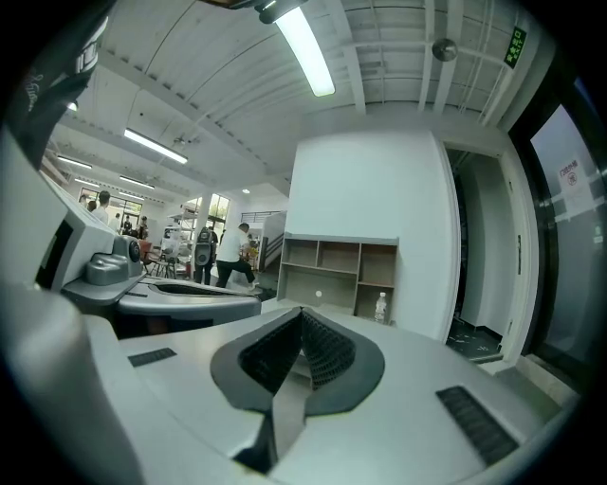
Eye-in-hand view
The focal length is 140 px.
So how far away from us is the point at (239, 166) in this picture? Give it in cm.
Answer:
I'd say 264.0 cm.
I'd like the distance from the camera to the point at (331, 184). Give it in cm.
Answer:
It's roughly 121.1 cm from the lens.
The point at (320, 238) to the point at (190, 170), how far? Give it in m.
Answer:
Somewhere around 3.790 m.
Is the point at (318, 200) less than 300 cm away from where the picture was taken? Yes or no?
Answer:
Yes
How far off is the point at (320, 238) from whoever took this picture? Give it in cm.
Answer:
Depth: 105.6 cm.
